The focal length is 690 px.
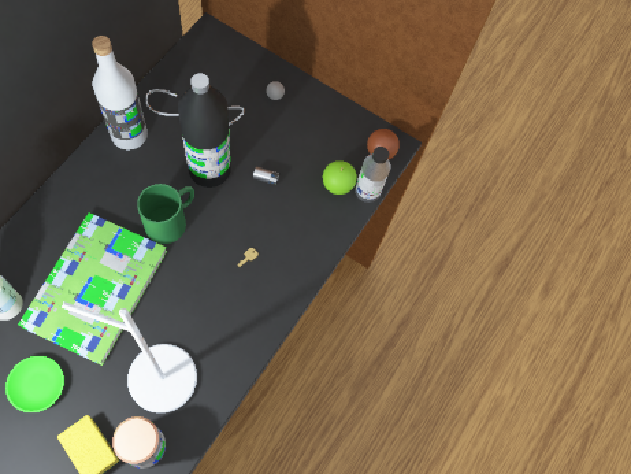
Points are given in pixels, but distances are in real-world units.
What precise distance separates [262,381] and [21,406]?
37.20 inches

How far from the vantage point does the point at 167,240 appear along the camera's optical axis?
1355 mm

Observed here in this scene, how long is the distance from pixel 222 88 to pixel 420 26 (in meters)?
0.487

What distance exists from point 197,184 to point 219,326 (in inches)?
12.00

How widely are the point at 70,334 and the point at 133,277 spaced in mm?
154

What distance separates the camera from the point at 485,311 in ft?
7.297

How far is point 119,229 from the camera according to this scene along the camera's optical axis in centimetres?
134.9

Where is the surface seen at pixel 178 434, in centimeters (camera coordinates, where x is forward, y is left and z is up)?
(123.5, 24.4, -35.3)

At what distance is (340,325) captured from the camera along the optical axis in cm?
216.4

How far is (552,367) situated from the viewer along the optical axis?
85.57 inches

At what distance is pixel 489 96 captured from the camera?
100.05 inches

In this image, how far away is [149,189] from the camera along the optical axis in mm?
1306

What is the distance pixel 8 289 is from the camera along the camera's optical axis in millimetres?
1224

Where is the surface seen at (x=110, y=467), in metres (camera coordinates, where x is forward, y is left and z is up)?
(1.199, 0.356, -0.400)

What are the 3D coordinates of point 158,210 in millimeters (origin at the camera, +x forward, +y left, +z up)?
(1391, 317, 54)

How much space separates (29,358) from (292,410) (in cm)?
97.3

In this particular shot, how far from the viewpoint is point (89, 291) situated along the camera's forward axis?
4.256 ft
